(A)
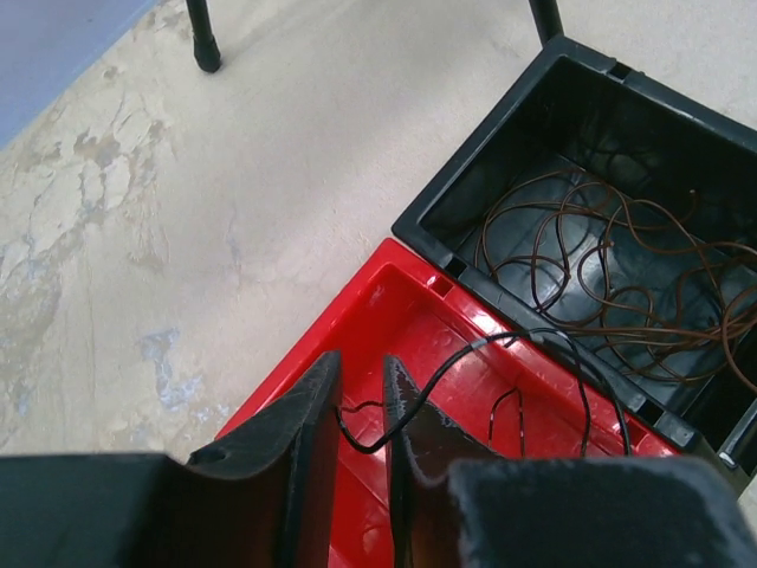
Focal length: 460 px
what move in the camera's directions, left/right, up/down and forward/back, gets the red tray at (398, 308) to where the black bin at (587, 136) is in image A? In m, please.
0.099 metres to the right, 0.090 metres up and 0.004 metres forward
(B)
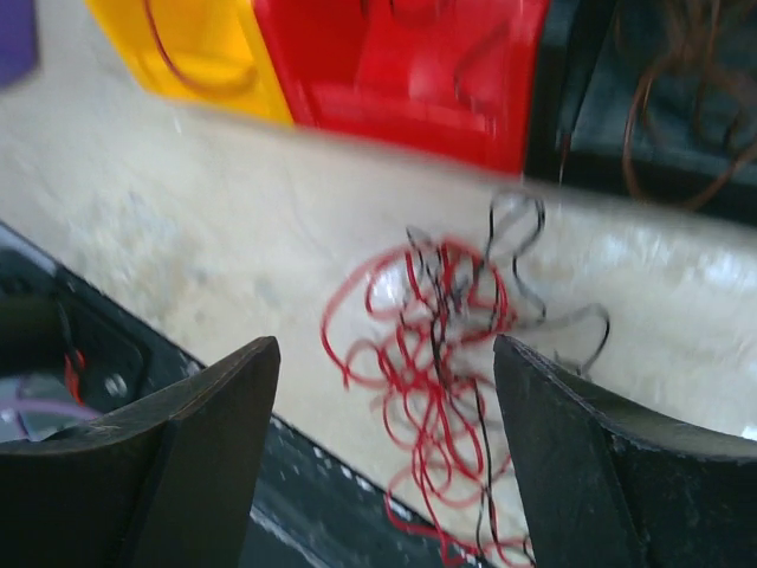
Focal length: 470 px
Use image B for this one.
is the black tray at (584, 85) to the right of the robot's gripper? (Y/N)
Y
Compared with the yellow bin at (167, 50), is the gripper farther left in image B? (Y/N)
N
